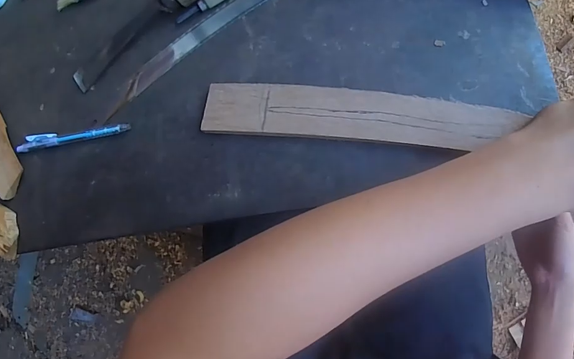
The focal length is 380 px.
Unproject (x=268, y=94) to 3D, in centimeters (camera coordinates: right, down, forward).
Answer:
(-1.3, -5.8, 25.6)

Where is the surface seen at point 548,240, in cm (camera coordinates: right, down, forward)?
(28.5, 6.1, 34.6)

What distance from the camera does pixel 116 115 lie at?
286 mm

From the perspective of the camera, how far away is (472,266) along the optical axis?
1.159ft

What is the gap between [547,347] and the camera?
0.321 metres

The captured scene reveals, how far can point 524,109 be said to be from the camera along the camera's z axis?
233mm

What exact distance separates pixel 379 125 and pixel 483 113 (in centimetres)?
7.2

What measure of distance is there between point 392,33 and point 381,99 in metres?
0.059

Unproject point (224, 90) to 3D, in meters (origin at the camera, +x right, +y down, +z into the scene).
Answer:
(-0.045, -0.062, 0.261)

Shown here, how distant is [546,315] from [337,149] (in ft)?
1.026

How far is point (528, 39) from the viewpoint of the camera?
241 mm

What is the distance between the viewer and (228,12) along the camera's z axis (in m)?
0.283

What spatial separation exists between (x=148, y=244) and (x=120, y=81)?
828 mm

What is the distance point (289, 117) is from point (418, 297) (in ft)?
0.736

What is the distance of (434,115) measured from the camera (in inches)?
9.21

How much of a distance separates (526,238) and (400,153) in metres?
0.257

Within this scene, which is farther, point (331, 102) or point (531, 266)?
point (531, 266)

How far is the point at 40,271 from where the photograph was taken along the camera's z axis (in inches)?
42.87

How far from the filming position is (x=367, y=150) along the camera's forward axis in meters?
0.248

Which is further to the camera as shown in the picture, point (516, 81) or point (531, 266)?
point (531, 266)
